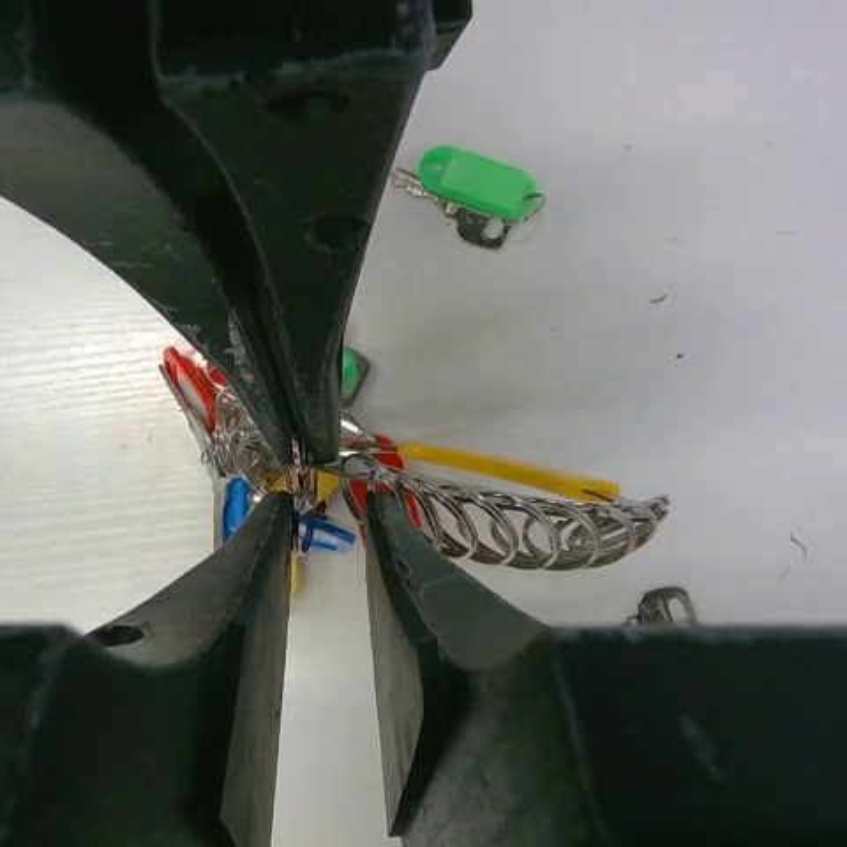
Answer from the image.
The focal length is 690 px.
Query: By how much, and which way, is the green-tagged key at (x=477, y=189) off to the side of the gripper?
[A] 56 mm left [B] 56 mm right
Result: B
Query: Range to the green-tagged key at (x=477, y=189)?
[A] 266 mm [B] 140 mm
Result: A
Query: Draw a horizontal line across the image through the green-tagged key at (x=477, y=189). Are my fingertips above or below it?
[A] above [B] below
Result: B
